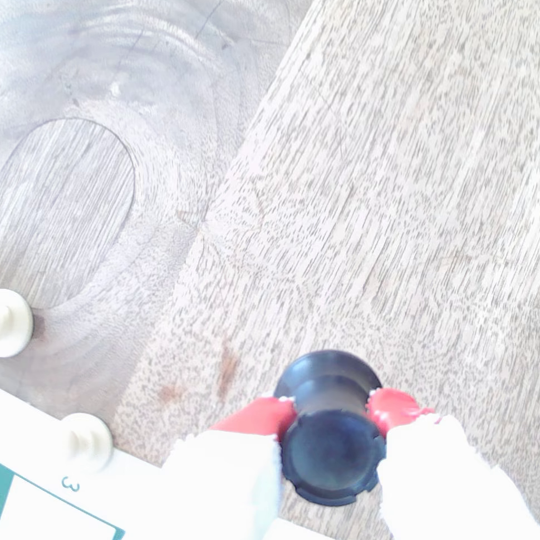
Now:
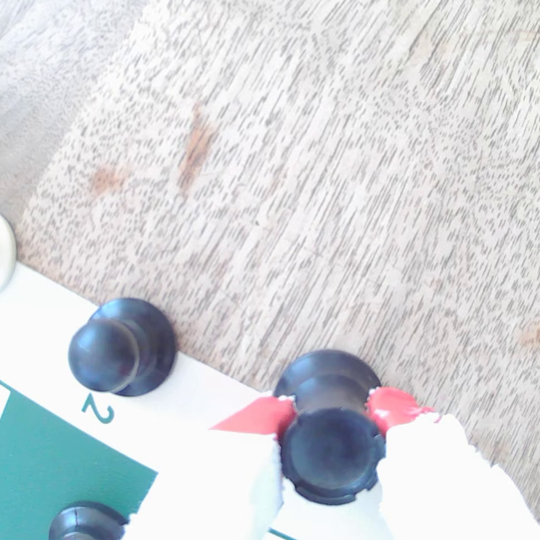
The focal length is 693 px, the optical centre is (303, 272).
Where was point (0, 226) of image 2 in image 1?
[100, 426]
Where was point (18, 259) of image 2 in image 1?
[114, 446]
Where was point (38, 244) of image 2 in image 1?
[127, 436]
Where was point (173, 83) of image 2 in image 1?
[207, 327]
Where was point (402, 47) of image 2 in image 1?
[357, 287]
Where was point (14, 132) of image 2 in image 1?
[100, 362]
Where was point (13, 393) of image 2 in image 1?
[118, 530]
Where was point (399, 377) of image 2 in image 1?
[372, 504]
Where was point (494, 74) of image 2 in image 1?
[423, 296]
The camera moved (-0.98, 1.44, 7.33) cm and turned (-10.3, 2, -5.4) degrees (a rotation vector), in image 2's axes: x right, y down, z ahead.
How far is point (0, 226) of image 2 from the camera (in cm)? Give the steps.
Match in image 1: (100, 426)
Lens distortion: too large to triangulate
Estimated depth: about 12.7 cm
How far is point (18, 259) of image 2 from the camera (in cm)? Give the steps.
Match in image 1: (114, 446)
Lens distortion: too large to triangulate
Estimated depth: about 13.0 cm
